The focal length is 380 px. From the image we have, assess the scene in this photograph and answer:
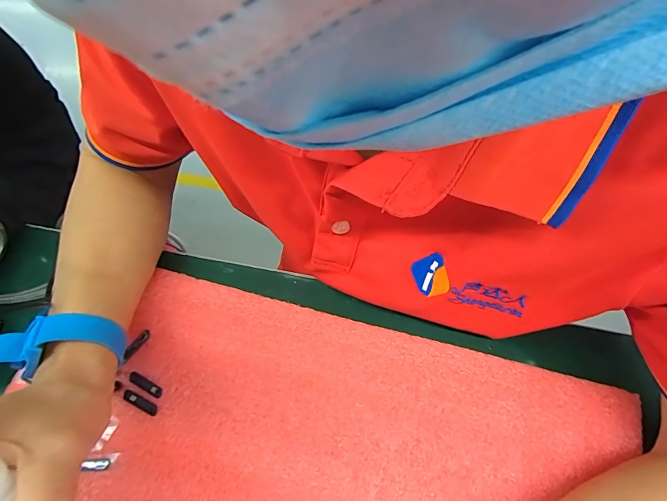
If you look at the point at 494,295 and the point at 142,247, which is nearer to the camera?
the point at 494,295

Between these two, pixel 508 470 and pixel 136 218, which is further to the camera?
pixel 136 218

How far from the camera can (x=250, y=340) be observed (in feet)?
0.905

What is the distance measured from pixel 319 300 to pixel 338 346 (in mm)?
44

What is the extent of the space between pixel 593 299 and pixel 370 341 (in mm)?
141

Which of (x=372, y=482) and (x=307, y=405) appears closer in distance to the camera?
(x=372, y=482)

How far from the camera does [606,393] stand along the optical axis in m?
0.241

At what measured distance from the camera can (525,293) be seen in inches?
8.19

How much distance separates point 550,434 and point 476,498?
0.063 metres

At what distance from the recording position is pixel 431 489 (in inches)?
8.75

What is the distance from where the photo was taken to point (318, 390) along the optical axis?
25.5 cm

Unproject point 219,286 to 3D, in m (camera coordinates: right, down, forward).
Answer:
(-0.086, 0.028, 0.298)

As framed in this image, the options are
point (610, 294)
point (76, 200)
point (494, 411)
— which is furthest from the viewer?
point (76, 200)

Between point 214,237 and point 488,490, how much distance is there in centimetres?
65.1

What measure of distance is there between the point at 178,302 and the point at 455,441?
0.219 metres

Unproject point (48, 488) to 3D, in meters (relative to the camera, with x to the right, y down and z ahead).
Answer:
(-0.104, 0.087, 0.144)

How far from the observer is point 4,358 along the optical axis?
0.215 metres

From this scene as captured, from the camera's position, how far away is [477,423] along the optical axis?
0.781 feet

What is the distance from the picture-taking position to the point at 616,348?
26.5 cm

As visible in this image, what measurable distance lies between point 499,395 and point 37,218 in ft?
2.780

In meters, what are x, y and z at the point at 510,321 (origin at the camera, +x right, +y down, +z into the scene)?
(0.112, 0.045, 0.232)

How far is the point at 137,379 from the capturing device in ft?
0.874

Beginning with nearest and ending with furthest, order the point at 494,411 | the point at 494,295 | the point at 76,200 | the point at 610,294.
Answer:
the point at 610,294
the point at 494,295
the point at 494,411
the point at 76,200
